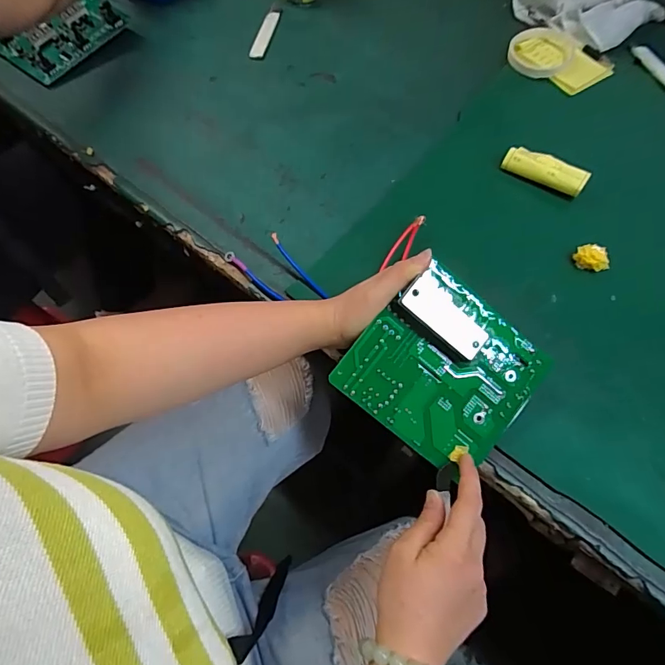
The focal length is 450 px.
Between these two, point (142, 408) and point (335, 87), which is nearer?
point (142, 408)

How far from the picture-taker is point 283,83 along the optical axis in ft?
2.124

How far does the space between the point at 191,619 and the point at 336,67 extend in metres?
0.692

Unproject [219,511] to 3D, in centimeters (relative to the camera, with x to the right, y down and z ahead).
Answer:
(-12.3, 19.4, 48.6)

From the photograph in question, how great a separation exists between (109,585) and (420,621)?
0.214 metres

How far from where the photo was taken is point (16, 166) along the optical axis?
2.094 feet

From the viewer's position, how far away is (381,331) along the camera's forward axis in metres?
0.376

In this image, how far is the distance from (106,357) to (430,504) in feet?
0.922

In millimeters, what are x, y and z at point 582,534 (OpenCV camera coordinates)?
(211, 171, 377)

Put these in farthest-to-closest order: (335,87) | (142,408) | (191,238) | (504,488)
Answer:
(335,87) > (191,238) > (504,488) > (142,408)

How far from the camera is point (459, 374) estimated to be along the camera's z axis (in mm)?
389

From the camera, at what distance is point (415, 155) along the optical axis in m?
0.571

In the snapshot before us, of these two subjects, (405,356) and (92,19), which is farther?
(92,19)

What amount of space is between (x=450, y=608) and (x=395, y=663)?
2.16 inches

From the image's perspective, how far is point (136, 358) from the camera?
0.342m

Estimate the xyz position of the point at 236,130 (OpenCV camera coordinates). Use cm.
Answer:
(-12.9, -27.1, 59.9)

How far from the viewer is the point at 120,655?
0.657 ft

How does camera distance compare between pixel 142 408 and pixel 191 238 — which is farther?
pixel 191 238

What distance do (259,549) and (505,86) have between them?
972 millimetres

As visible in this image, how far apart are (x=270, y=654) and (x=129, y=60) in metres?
0.793

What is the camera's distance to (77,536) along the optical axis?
0.215 m

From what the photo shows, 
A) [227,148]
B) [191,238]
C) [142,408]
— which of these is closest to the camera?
[142,408]

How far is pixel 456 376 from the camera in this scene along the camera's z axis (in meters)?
0.389
